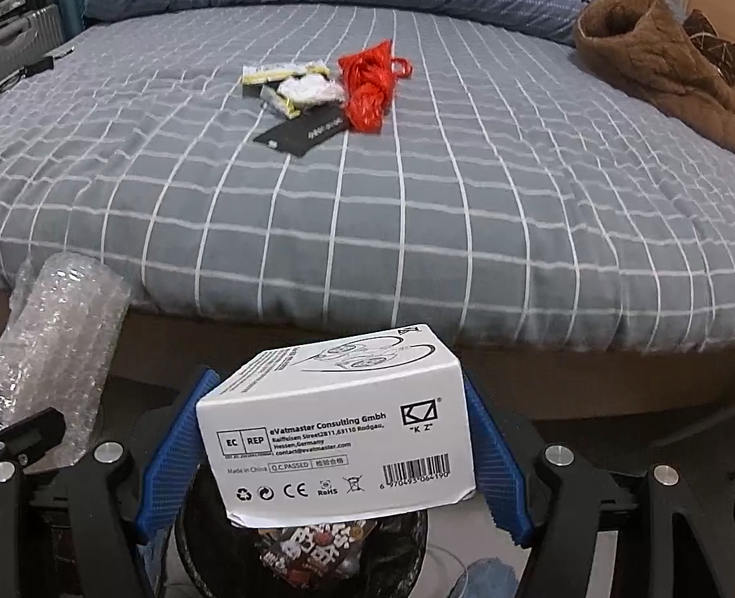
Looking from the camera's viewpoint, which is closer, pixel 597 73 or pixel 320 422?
pixel 320 422

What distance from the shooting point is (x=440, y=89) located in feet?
1.510

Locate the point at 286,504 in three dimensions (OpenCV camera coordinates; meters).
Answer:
(-0.019, 0.052, 0.089)

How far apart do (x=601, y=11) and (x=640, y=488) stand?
3.114 feet

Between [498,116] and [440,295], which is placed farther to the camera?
[498,116]

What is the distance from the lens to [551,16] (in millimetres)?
784

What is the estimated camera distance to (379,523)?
49.2 cm

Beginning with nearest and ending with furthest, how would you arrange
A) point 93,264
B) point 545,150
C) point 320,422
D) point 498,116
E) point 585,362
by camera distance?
point 320,422 → point 93,264 → point 585,362 → point 545,150 → point 498,116

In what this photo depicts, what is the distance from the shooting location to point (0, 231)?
26.8 centimetres

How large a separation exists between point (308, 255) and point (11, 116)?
57.9 centimetres

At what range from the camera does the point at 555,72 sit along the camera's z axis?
0.614 metres

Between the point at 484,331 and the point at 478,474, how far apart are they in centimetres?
21.1

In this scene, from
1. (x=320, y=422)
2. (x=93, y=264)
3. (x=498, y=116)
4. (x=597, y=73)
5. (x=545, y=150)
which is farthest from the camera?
(x=597, y=73)

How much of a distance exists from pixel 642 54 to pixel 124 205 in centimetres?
88.4

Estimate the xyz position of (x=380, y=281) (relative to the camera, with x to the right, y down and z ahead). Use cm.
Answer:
(0.9, -1.2, 28.0)

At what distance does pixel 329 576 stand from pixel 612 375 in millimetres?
439

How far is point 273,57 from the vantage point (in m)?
0.516

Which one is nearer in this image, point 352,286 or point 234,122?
point 352,286

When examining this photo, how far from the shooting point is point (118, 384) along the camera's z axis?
69.9 centimetres

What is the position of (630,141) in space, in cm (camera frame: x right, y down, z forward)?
(37.7, -21.2, 44.3)

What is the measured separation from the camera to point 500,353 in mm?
343

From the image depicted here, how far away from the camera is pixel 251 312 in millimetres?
287

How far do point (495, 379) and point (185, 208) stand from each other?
12.77 inches
